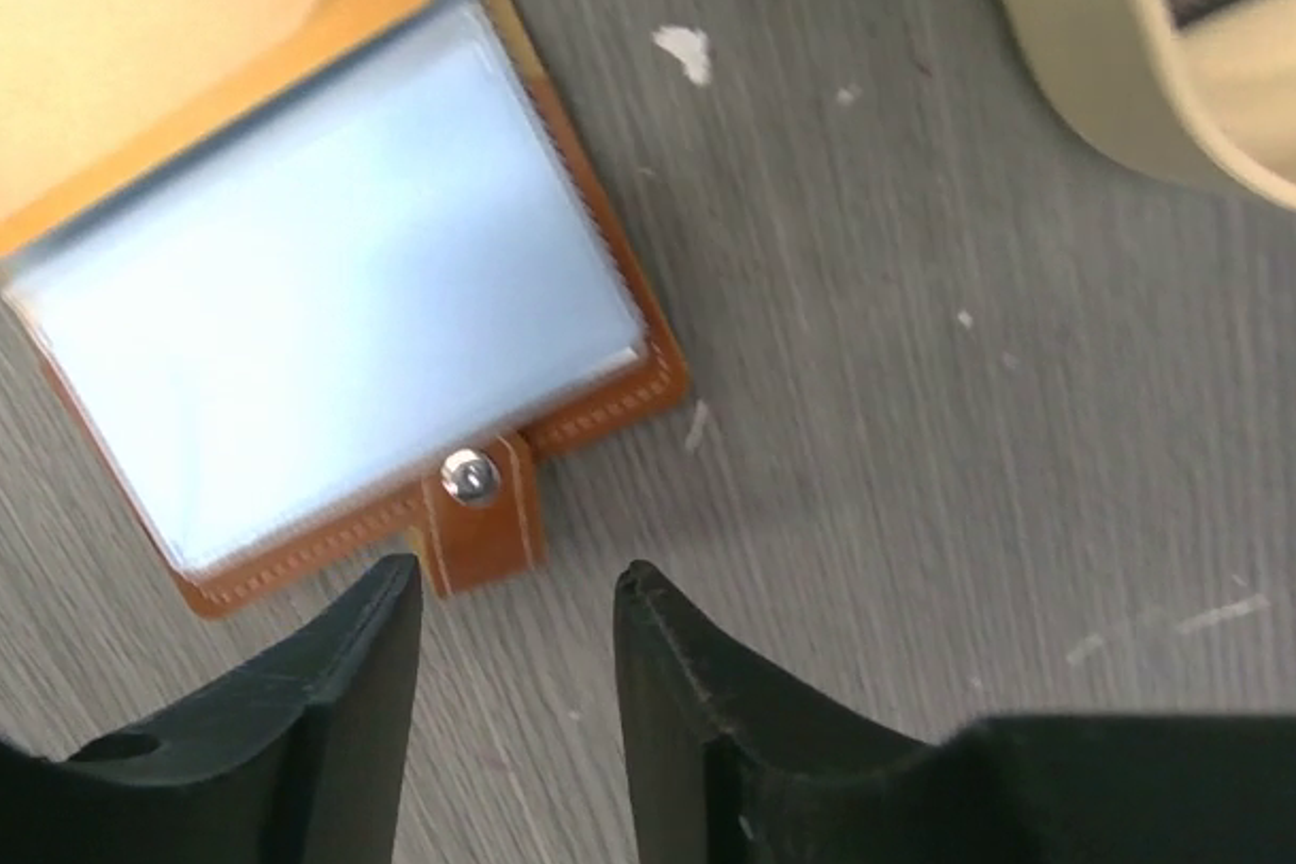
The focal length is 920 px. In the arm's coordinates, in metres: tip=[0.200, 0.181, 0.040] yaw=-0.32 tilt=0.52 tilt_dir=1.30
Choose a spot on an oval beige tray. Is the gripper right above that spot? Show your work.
Oval beige tray: at (1275, 98)
Where the gripper would land: (515, 527)
Offset right in the picture ≈ 0.117 m
Offset up in the picture ≈ 0.073 m
Picture right, in the arm's axes = (cos(yaw), sin(yaw)) = (cos(-0.32), sin(-0.32)) = (0.949, -0.315)
Picture up, in the arm's axes = (-sin(yaw), cos(yaw)) = (0.315, 0.949)
Move = offset right × picture right + offset up × picture up = 0.117 × (0.949, -0.315) + 0.073 × (0.315, 0.949) = (0.134, 0.032) m
Goal = tip + move = (0.200, 0.181) + (0.134, 0.032) = (0.334, 0.213) m
Distance to move = √(0.134² + 0.032²) = 0.138 m
Lined up (within 0.02 m)? 0.138 ≥ 0.02, so no
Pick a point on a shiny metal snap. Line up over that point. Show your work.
Shiny metal snap: at (469, 471)
Where the gripper would land: (515, 527)
Offset right in the picture ≈ -0.008 m
Offset up in the picture ≈ 0.012 m
Picture right, in the arm's axes = (cos(yaw), sin(yaw)) = (cos(-0.32), sin(-0.32)) = (0.949, -0.315)
Picture up, in the arm's axes = (-sin(yaw), cos(yaw)) = (0.315, 0.949)
Move = offset right × picture right + offset up × picture up = -0.008 × (0.949, -0.315) + 0.012 × (0.315, 0.949) = (-0.004, 0.014) m
Goal = tip + move = (0.200, 0.181) + (-0.004, 0.014) = (0.196, 0.195) m
Distance to move = √((-0.004)² + 0.014²) = 0.015 m
Lined up to begin with (within 0.02 m)? 0.015 < 0.02, so yes
